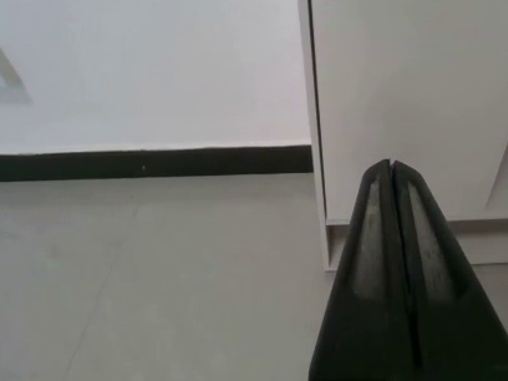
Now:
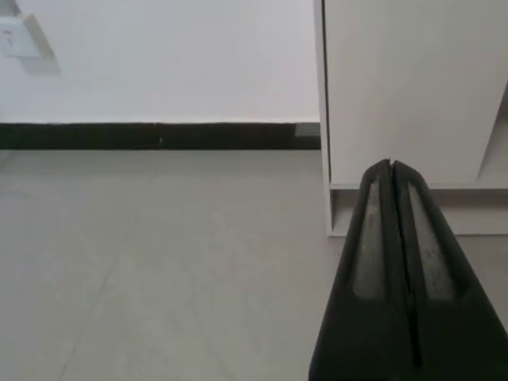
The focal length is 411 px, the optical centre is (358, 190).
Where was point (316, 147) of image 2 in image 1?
[309, 169]
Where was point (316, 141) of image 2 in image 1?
[308, 162]
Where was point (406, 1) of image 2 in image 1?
[405, 29]
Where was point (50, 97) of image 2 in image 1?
[21, 127]
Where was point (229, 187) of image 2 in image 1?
[218, 218]
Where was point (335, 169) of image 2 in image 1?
[330, 207]
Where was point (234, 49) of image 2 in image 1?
[218, 71]
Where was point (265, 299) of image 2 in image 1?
[259, 346]
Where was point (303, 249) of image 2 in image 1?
[298, 287]
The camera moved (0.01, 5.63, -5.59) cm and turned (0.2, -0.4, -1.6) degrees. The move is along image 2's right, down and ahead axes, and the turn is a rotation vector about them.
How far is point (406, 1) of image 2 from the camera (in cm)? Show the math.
In image 1: (405, 29)
Lens distortion: small
Corrected for the turn = (405, 29) rotated by (-0.2, 0.4, 1.6) degrees = (412, 32)
Parallax in y = 32 - 1 = 31 px
Pixels from centre = 32 - 190 = -158 px
Depth = (focal length * move down - pixels from centre * move ahead) / parallax = (411 * 5.63 - (-158) * (-5.59)) / 31 = (2313.93 - 883.22) / 31 = 1430.71 / 31 = 46.2 cm
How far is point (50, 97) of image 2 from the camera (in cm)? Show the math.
In image 1: (21, 127)
Lens distortion: small
Corrected for the turn = (21, 127) rotated by (-0.2, 0.4, 1.6) degrees = (28, 120)
Parallax in y = 120 - 97 = 23 px
Pixels from centre = 120 - 190 = -70 px
Depth = (focal length * move down - pixels from centre * move ahead) / parallax = (411 * 5.63 - (-70) * (-5.59)) / 23 = (2313.93 - 391.3) / 23 = 1922.63 / 23 = 83.6 cm
